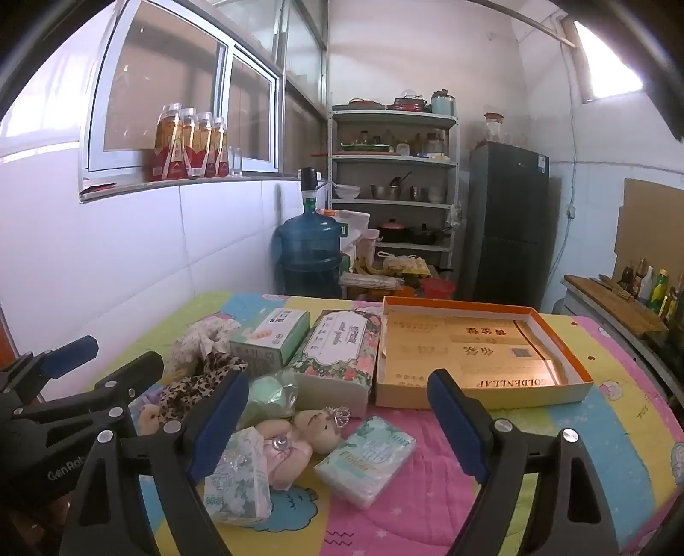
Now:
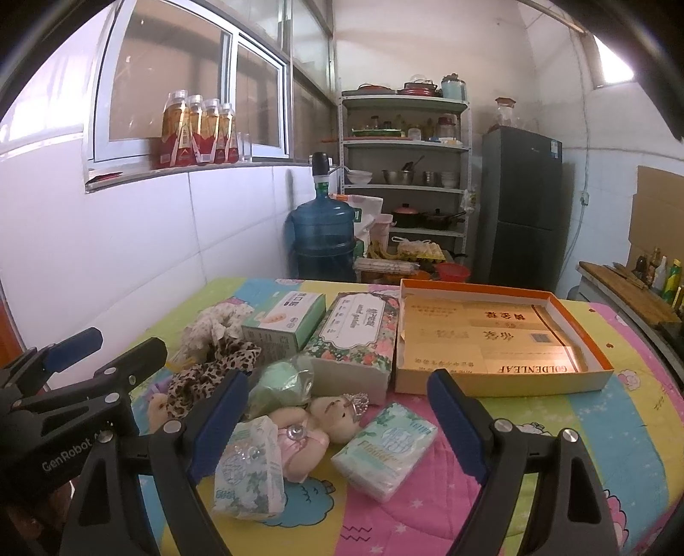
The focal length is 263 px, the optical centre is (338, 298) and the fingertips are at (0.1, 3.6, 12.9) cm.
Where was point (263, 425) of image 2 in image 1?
[250, 435]
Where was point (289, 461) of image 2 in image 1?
[274, 470]
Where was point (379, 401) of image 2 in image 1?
[360, 414]
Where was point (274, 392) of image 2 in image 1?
[260, 405]
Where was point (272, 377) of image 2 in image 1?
[258, 391]
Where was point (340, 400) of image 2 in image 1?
[323, 413]
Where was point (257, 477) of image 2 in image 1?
[245, 484]
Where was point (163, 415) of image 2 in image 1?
[155, 424]
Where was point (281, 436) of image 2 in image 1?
[267, 447]
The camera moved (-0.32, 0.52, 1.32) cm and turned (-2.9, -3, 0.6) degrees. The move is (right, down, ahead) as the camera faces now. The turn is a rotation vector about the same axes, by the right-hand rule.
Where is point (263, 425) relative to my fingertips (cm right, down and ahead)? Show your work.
In image 1: (250, 435)
Lens distortion: too large to triangulate
Depth by eye ≈ 16.9 cm
Right of the camera ≈ -5.4 cm
Down from the camera ≈ 9.2 cm
From the fingertips = (right, down, depth) - fingertips = (-5.4, 9.2, 16.9) - (0.1, 3.6, 12.9) = (-5.5, 5.6, 4.0) cm
If I closed now, would that point be between the fingertips? no
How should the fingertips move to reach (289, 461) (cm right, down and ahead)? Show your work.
In image 1: (274, 470)
Lens distortion: too large to triangulate
Depth by eye ≈ 17.0 cm
Right of the camera ≈ -3.8 cm
Down from the camera ≈ 12.4 cm
From the fingertips = (right, down, depth) - fingertips = (-3.8, 12.4, 17.0) - (0.1, 3.6, 12.9) = (-3.9, 8.8, 4.1) cm
If I closed now, would that point be between the fingertips? no
